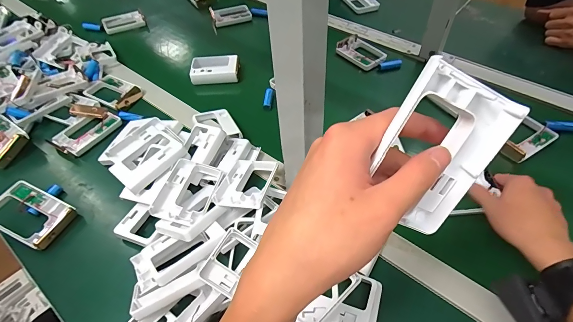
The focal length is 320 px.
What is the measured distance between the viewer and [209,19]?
0.86 meters

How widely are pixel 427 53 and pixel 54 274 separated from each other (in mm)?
754

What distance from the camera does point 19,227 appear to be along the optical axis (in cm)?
46.4

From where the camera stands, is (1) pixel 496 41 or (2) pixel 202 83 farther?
(1) pixel 496 41

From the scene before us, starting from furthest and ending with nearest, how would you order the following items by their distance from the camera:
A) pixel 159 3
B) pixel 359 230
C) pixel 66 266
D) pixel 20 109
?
pixel 159 3 → pixel 20 109 → pixel 66 266 → pixel 359 230

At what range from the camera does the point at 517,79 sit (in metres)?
0.60

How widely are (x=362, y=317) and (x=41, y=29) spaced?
94.0 centimetres

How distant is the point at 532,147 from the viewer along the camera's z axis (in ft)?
1.64

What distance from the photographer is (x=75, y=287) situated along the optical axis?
428 millimetres

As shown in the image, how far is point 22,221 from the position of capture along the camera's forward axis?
0.47m

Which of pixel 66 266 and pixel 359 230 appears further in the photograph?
pixel 66 266

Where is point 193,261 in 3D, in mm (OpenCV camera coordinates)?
(-109, 119, 374)

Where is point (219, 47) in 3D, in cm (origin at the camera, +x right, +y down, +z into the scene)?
(-17.2, -29.5, 84.4)

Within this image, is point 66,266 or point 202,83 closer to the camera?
point 66,266

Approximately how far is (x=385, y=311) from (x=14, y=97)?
2.342ft

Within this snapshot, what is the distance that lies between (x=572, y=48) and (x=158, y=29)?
101.0cm

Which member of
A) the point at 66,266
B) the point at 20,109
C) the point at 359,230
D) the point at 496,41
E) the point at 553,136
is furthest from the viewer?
the point at 496,41

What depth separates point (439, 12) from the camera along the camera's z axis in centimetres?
61.3

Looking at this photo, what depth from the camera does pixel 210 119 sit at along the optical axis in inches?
23.32

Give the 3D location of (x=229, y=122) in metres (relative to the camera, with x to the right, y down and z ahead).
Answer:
(-0.098, -0.065, 0.558)

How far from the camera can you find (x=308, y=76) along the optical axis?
30.1cm

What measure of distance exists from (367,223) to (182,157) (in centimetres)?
36.9

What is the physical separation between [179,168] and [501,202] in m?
0.41
